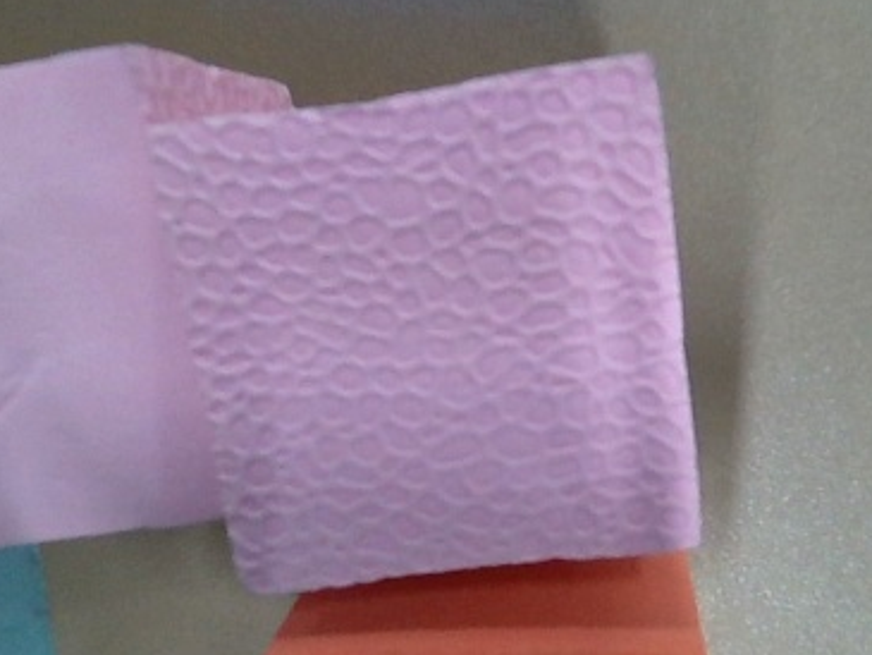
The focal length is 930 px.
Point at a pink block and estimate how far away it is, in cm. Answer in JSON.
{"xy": [433, 290], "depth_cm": 10.8}
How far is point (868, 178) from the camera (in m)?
0.164
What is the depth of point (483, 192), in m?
0.106
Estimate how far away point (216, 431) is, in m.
0.113
